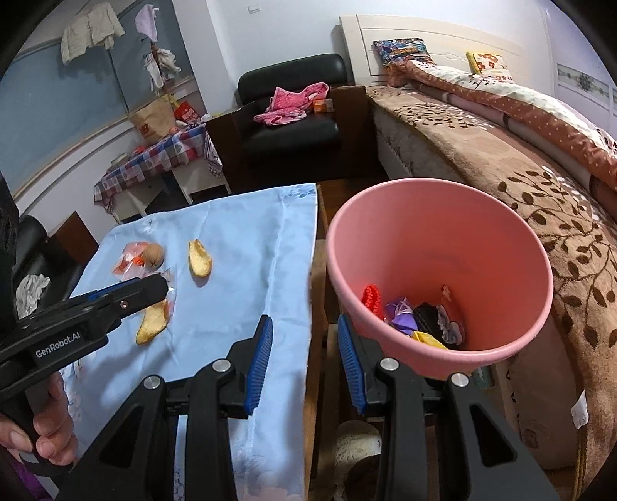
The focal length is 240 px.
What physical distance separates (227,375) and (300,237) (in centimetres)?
20.8

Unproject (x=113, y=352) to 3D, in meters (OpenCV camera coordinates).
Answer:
(-0.244, 0.115, 0.209)

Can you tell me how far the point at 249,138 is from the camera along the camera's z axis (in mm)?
1220

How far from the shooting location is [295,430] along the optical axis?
137 millimetres

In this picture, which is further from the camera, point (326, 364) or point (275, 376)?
point (326, 364)

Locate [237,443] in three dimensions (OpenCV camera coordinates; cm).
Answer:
(-4.8, 12.6, 12.3)

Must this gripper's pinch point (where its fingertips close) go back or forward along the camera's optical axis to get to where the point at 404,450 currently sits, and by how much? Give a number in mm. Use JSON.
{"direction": "back", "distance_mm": 88}

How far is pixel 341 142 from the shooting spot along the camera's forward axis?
1161 millimetres

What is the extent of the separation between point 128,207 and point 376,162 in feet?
6.50

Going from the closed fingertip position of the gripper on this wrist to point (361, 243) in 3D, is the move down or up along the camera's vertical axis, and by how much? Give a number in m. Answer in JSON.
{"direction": "up", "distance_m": 0.057}

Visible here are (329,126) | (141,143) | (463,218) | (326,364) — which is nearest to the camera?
(463,218)

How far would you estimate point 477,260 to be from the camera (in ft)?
0.84

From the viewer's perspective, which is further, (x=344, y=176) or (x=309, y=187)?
(x=344, y=176)

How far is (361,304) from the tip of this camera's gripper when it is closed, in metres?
0.04

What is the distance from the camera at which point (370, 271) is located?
0.31m

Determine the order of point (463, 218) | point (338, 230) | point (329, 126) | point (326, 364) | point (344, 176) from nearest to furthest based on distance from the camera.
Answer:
point (338, 230) → point (463, 218) → point (326, 364) → point (329, 126) → point (344, 176)

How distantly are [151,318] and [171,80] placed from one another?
7.220ft

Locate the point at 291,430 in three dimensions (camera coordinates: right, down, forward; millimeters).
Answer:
(-11, 119, 136)

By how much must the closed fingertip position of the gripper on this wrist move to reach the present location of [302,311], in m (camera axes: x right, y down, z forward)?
(-0.005, 0.007, 0.075)

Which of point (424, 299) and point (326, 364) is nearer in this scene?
point (424, 299)

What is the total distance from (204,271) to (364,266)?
0.19m

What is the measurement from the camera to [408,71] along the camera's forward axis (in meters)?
0.92

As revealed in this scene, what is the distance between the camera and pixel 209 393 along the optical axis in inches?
2.44

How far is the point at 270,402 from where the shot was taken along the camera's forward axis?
146mm

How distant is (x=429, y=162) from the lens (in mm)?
530

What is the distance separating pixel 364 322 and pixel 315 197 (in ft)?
0.68

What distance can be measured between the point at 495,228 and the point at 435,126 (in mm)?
425
